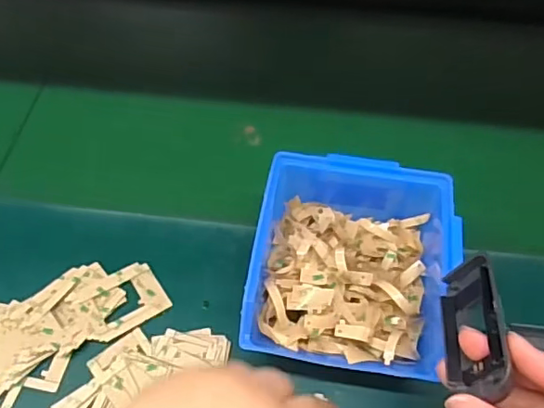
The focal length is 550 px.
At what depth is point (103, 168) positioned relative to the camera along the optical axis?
1.540 ft

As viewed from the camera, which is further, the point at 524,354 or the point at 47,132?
the point at 47,132

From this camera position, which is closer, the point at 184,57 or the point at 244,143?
the point at 244,143

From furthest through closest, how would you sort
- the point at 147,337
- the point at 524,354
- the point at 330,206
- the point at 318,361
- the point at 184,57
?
the point at 184,57
the point at 330,206
the point at 147,337
the point at 318,361
the point at 524,354

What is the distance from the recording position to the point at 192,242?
0.405 metres

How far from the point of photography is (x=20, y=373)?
34.9cm

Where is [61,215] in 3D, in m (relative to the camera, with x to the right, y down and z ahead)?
(-0.156, 0.009, 0.406)

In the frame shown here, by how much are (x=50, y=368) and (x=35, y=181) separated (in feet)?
0.571

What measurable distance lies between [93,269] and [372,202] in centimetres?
20.7

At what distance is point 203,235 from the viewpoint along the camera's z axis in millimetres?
408

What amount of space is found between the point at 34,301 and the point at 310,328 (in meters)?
0.188

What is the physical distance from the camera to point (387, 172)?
1.232 ft

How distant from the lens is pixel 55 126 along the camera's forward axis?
1.569ft

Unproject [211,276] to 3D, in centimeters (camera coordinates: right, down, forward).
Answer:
(-4.4, 5.2, 39.2)

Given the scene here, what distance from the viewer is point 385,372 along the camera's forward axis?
32.0cm

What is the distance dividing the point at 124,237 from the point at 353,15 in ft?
2.138

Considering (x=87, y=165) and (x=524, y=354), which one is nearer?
(x=524, y=354)

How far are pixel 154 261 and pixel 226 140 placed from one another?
13.6cm

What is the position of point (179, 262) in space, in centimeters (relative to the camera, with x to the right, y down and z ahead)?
(-6.7, 4.3, 39.7)

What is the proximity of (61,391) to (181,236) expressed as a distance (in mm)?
130

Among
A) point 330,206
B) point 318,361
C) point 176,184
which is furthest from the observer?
point 176,184

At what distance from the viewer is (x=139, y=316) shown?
37.3 cm

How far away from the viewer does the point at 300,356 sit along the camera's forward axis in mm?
325
